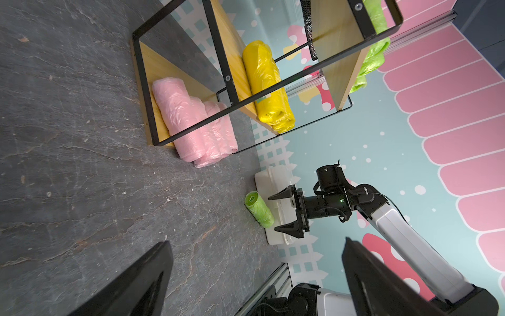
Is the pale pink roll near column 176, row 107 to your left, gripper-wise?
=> Yep.
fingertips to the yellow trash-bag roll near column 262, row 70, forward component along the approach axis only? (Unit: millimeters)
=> 272 millimeters.
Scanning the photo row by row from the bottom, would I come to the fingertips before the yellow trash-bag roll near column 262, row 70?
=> Yep.
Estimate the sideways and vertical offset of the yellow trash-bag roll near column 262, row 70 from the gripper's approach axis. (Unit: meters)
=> Right 0.013 meters; up 0.070 meters.
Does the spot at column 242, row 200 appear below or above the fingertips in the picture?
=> Above.
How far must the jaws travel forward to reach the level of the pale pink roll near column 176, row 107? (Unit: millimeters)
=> 253 millimeters.
